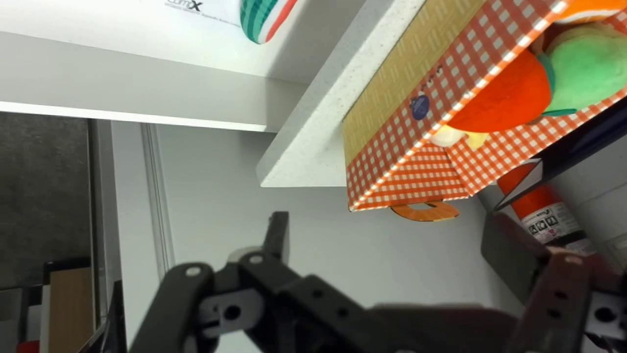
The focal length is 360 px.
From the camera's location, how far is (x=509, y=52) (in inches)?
7.97

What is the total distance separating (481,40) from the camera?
220 millimetres

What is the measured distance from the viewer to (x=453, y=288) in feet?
2.248

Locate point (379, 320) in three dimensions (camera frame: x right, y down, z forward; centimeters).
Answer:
(1.4, 3.2, 8.0)

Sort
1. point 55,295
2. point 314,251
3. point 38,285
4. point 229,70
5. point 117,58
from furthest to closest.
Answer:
point 38,285 → point 55,295 → point 314,251 → point 229,70 → point 117,58

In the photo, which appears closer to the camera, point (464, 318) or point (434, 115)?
point (464, 318)

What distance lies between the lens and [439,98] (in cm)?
24.9

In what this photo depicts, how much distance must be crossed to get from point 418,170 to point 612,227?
22.96 inches

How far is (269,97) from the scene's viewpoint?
520mm

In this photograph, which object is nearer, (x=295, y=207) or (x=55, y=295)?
(x=295, y=207)

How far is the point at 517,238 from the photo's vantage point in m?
0.134

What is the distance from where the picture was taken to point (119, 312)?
43.1cm

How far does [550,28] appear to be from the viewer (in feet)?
0.951

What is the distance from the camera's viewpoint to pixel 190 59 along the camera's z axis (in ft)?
1.538

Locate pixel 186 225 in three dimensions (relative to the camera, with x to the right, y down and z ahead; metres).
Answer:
(-0.175, 0.066, 0.491)

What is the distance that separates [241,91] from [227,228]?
194 mm

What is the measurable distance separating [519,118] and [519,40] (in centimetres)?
6.9

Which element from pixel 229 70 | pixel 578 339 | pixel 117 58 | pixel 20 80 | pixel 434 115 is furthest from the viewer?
pixel 229 70

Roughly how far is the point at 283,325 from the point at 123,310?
0.406 m

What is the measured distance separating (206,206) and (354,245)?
252mm

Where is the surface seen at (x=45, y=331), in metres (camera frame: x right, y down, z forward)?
(-1.609, 0.919, 2.148)

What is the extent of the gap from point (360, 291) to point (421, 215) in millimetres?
260

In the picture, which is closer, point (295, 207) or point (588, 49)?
point (588, 49)
